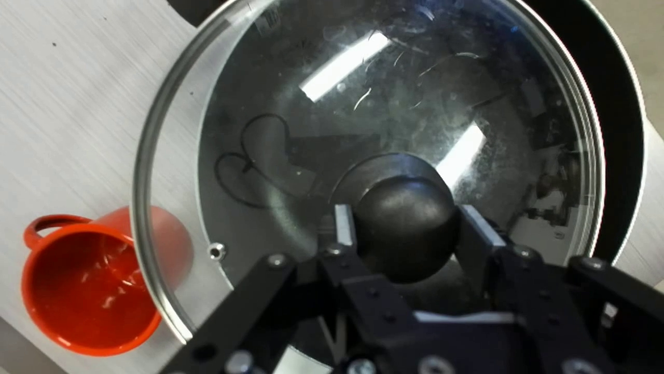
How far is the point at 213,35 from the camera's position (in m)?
0.185

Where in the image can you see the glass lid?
[332, 129]

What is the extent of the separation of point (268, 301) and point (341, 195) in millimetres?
84

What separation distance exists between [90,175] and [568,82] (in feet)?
1.164

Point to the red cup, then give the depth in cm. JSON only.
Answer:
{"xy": [88, 291], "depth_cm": 30.6}

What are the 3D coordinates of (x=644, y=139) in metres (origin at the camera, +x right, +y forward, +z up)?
(0.173, 0.212, 0.027)

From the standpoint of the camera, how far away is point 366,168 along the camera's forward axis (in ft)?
0.576

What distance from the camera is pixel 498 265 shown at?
127mm

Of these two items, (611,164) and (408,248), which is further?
(611,164)

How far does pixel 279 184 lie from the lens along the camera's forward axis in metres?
0.205

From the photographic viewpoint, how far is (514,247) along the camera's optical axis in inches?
5.11

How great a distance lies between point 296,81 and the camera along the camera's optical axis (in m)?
0.195

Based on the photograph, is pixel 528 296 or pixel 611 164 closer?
pixel 528 296

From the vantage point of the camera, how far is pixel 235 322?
3.60 inches

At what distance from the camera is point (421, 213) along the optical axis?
6.18 inches

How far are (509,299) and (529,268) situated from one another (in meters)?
0.015

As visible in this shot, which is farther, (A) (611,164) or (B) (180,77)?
(A) (611,164)

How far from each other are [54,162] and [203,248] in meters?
0.142

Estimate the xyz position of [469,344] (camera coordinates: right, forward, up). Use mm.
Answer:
(32, 89, -36)
